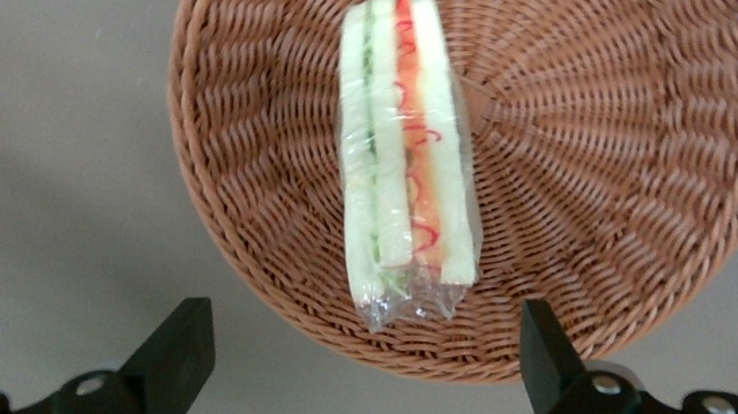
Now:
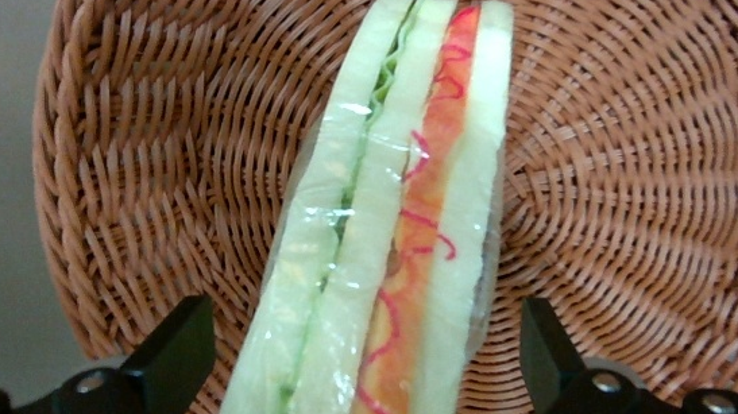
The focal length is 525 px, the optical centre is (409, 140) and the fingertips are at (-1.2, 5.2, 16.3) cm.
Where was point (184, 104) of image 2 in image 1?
[259, 132]
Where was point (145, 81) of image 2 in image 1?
[232, 126]
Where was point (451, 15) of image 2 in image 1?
[394, 3]
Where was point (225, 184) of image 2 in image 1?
[306, 172]
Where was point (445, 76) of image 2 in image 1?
[403, 42]
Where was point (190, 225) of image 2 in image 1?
[296, 208]
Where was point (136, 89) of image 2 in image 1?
[229, 132]
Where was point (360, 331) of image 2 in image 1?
[402, 193]
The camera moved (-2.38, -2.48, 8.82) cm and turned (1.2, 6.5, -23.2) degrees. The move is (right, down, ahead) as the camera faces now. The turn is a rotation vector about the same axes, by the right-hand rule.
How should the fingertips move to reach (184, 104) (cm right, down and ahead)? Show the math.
In image 1: (259, 132)
Lens distortion: small
Without the rotation = (259, 132) rotated by (-1.2, -6.5, 23.2) degrees = (208, 70)
Parallax in y = 70 - 104 = -34 px
Pixels from centre = 70 - 140 = -70 px
Depth = (focal length × move down - pixels from centre × move ahead) / parallax = (525 × (-2.48) - (-70) × 8.82) / (-34) = (-1302 - (-617.4)) / (-34) = -684.6 / (-34) = 20.1 cm
Right of the camera = (x - centre x) × depth / focal length = (184 - 409) × 20.1 / 525 = -8.6 cm
Down from the camera = (y - centre y) × depth / focal length = (104 - 140) × 20.1 / 525 = -1.4 cm
From the fingertips = (right, down, depth) - fingertips = (-8.6, -1.4, 20.1) - (-1.2, 5.2, 16.3) = (-7.4, -6.6, 3.8) cm
Between the fingers? no
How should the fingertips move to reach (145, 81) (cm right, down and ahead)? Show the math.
In image 1: (232, 126)
Lens distortion: small
Without the rotation = (232, 126) rotated by (-1.2, -6.5, 23.2) degrees = (184, 53)
Parallax in x = 184 - 145 = 39 px
Pixels from centre = 184 - 409 = -225 px
Depth = (focal length × move right - pixels from centre × move ahead) / parallax = (525 × (-2.38) - (-225) × 8.82) / 39 = (-1249.5 - (-1984.5)) / 39 = 735 / 39 = 18.8 cm
Right of the camera = (x - centre x) × depth / focal length = (145 - 409) × 18.8 / 525 = -9.5 cm
Down from the camera = (y - centre y) × depth / focal length = (81 - 140) × 18.8 / 525 = -2.1 cm
From the fingertips = (right, down, depth) - fingertips = (-9.5, -2.1, 18.8) - (-1.2, 5.2, 16.3) = (-8.3, -7.3, 2.5) cm
Between the fingers? no
